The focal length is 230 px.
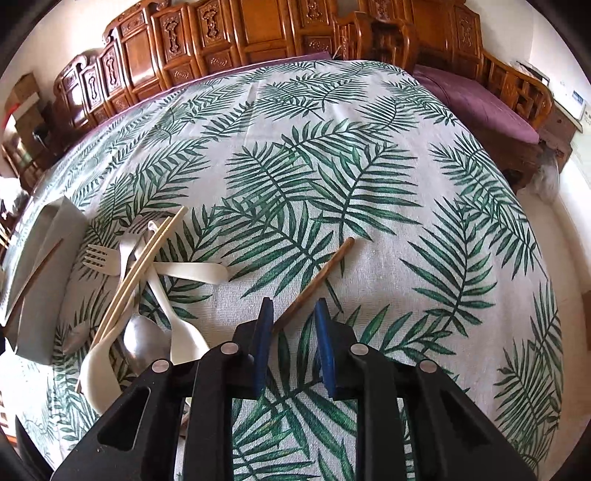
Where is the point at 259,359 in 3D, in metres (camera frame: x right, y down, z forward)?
(-0.013, 0.040, 0.076)

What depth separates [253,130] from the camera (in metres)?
0.23

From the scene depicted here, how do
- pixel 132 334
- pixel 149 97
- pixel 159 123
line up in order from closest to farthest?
pixel 132 334 < pixel 159 123 < pixel 149 97

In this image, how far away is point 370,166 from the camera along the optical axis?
182 millimetres

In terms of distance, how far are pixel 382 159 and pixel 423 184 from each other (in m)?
0.04

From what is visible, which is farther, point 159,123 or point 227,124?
point 159,123

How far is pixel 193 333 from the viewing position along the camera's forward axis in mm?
126

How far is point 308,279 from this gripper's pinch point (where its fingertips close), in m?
0.02

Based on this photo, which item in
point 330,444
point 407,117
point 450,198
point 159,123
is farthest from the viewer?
point 159,123

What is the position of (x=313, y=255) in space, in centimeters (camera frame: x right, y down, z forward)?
(1.3, 0.3, 14.6)

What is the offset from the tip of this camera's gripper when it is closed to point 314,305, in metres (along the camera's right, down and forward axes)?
(0.011, -0.004, 0.000)

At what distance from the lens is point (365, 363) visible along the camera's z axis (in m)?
0.07

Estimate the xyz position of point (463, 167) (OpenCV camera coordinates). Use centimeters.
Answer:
(17.4, -8.5, 17.4)

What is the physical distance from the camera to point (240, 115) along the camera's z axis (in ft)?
0.84

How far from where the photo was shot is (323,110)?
0.24 meters

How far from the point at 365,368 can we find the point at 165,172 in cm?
26.0

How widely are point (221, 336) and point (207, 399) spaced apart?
0.08 metres

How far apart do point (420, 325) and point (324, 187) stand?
0.400ft

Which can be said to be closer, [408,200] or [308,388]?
[308,388]

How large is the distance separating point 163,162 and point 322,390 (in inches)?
11.06

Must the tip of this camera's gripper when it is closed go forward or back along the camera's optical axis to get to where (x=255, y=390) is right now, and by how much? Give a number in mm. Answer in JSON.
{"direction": "back", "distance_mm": 66}

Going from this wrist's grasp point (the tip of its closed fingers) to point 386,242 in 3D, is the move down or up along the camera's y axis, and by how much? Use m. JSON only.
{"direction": "up", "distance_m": 0.041}

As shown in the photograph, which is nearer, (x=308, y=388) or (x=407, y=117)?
(x=308, y=388)

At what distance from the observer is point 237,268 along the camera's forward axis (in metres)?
0.15

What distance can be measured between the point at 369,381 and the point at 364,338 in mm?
57

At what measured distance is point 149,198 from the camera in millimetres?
200

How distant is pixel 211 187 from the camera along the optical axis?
191mm
